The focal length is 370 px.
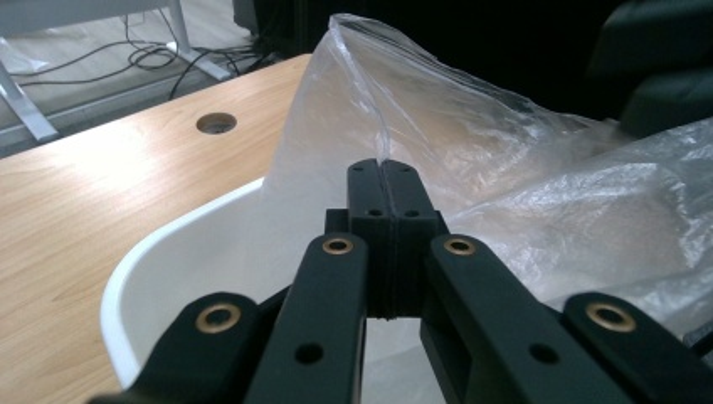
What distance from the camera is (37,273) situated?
29.2cm

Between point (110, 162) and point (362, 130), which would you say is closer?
point (362, 130)

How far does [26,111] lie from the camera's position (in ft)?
4.553

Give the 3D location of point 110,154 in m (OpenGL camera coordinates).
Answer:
(-0.272, 0.053, -0.402)

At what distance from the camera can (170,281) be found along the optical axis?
145 mm

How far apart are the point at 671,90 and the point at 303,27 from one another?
1.539 m

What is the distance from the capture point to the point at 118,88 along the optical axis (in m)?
1.615

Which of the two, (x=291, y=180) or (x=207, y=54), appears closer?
(x=291, y=180)

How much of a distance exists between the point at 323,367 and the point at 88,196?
402 millimetres

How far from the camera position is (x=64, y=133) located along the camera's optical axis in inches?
53.74

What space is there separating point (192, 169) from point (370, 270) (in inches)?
14.24

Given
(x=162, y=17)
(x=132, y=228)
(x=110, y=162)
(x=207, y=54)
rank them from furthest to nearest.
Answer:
(x=162, y=17)
(x=207, y=54)
(x=110, y=162)
(x=132, y=228)

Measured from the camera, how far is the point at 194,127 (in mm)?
451

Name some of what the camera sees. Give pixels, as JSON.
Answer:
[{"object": "clear bag", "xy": [471, 143]}]

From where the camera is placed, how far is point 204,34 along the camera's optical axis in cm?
205.1

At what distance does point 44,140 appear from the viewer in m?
1.303

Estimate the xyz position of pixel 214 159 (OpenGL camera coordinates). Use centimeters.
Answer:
(-15.9, 4.8, -41.1)

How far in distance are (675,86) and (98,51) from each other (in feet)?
7.663
